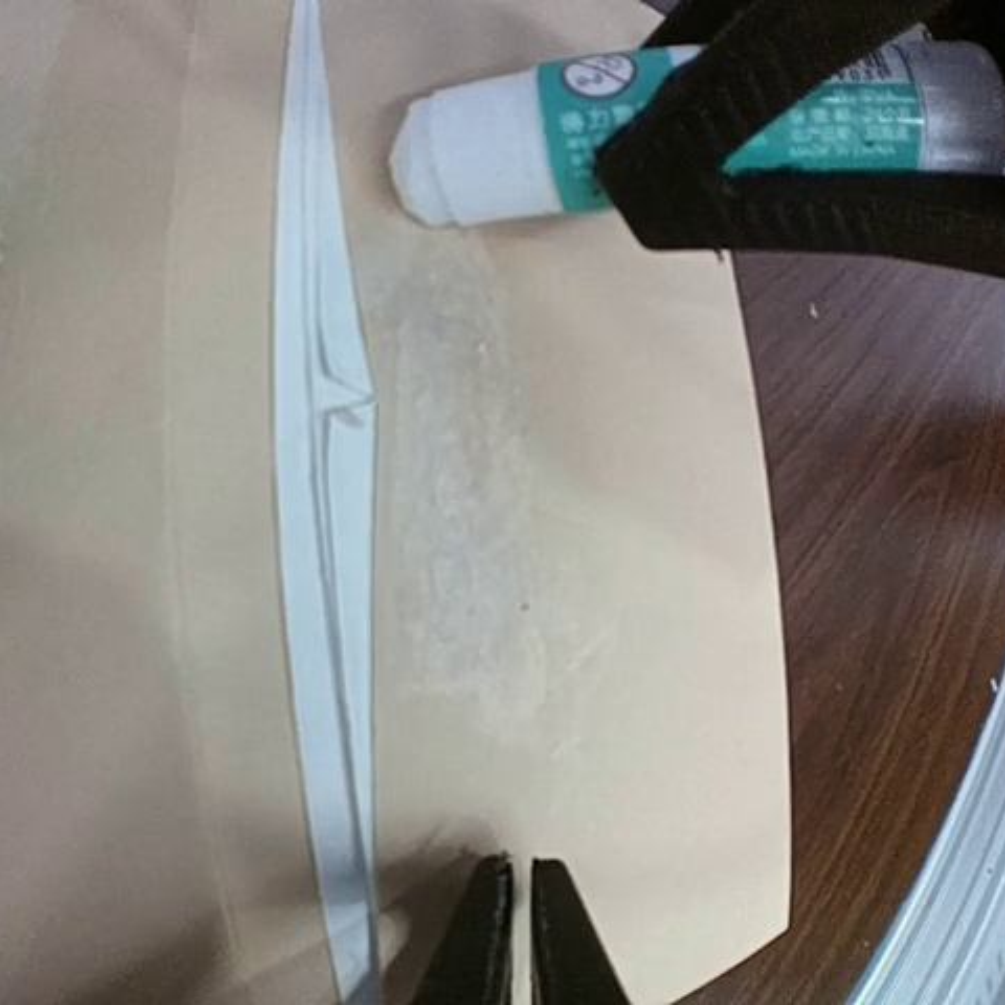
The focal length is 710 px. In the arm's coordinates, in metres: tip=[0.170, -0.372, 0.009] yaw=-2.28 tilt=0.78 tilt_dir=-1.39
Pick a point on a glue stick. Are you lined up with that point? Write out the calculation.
Glue stick: at (499, 147)
Going straight down, the gripper lands at: (506, 881)
Gap right in the picture ≈ -0.015 m
Gap up in the picture ≈ 0.102 m
Picture right, in the arm's axes = (cos(yaw), sin(yaw)) = (cos(-2.28), sin(-2.28)) = (-0.651, -0.759)
Picture up, in the arm's axes = (-sin(yaw), cos(yaw)) = (0.759, -0.651)
Move = gap right * picture right + gap up * picture up = -0.015 * (-0.651, -0.759) + 0.102 * (0.759, -0.651) = (0.087, -0.055) m
Target = tip + move = (0.170, -0.372) + (0.087, -0.055) = (0.257, -0.427) m
Distance to move = sqrt(0.087^2 + (-0.055)^2) = 0.103 m
Lined up (within 0.02 m)? 0.103 >= 0.02, so no
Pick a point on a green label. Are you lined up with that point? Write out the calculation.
Green label: at (591, 95)
Going straight down, the gripper lands at: (506, 881)
Gap right in the picture ≈ -0.008 m (measured in the arm's xy plane; from this camera angle, the point appears right of the landing spot)
Gap up in the picture ≈ 0.105 m
Picture right, in the arm's axes = (cos(yaw), sin(yaw)) = (cos(-2.28), sin(-2.28)) = (-0.651, -0.759)
Picture up, in the arm's axes = (-sin(yaw), cos(yaw)) = (0.759, -0.651)
Move = gap right * picture right + gap up * picture up = -0.008 * (-0.651, -0.759) + 0.105 * (0.759, -0.651) = (0.085, -0.062) m
Target = tip + move = (0.170, -0.372) + (0.085, -0.062) = (0.255, -0.434) m
Distance to move = sqrt(0.085^2 + (-0.062)^2) = 0.105 m
Lined up (within 0.02 m)? 0.105 >= 0.02, so no
